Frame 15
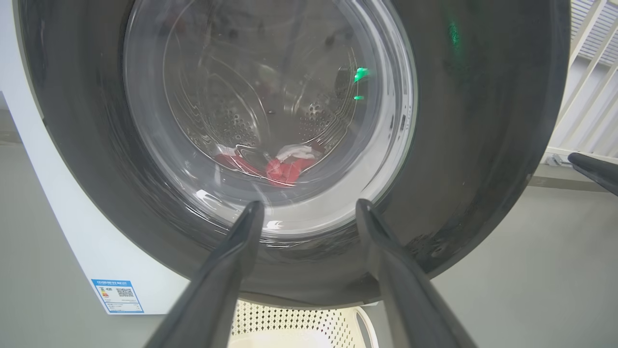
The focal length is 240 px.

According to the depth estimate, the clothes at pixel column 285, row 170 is forty-one centimetres from the camera.
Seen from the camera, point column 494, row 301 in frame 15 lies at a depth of seventy centimetres.
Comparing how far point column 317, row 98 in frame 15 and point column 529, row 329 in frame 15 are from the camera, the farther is point column 529, row 329 in frame 15.
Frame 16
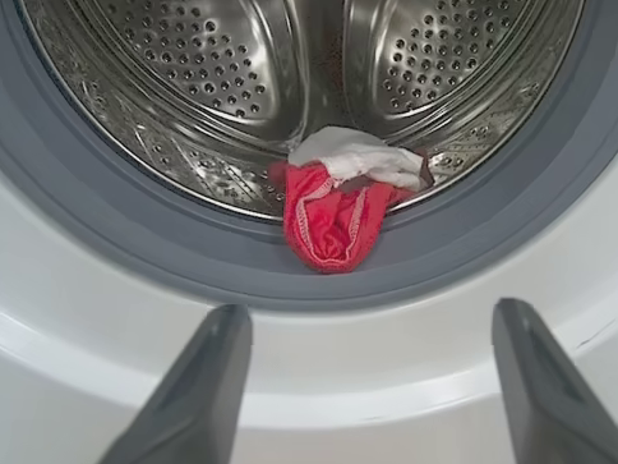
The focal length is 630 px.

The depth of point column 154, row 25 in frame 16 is sixty-six centimetres.
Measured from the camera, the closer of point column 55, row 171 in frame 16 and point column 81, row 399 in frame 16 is point column 55, row 171 in frame 16.
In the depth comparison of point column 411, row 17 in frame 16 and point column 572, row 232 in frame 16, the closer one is point column 572, row 232 in frame 16.
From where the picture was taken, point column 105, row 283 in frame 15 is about forty-three centimetres away.
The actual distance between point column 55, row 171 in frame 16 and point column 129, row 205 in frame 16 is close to four centimetres.
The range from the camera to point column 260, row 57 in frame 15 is thirty-two centimetres.
